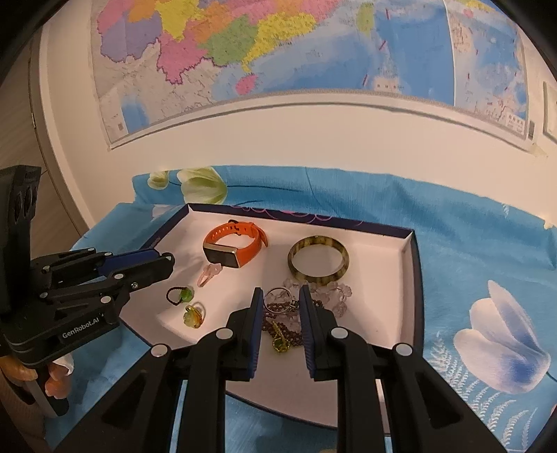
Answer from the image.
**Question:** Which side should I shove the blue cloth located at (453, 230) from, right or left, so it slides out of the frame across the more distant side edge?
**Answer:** Right.

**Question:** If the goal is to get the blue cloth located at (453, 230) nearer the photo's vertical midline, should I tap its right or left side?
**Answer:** Right.

